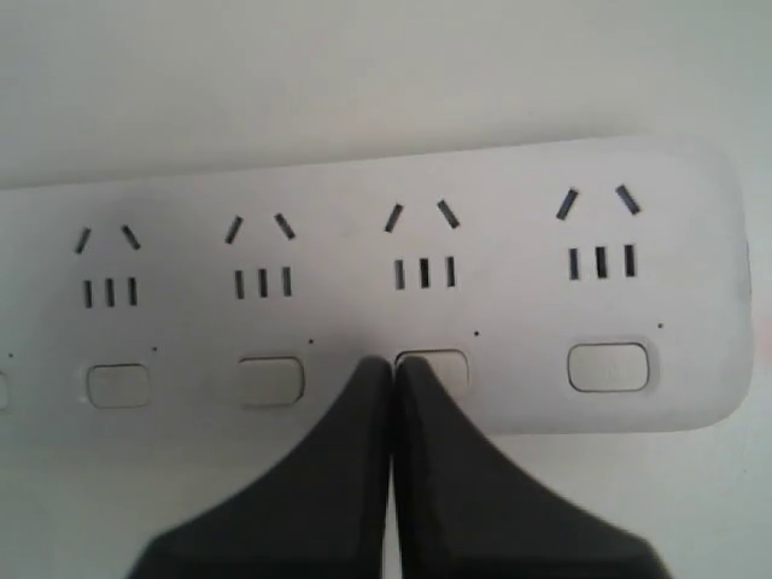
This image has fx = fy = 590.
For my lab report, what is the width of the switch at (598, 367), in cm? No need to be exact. Approx. 1 centimeter
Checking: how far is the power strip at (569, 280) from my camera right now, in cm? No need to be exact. Approx. 14 centimeters
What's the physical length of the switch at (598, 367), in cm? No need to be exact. Approx. 2 centimeters
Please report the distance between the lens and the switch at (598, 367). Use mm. Approx. 141 millimeters
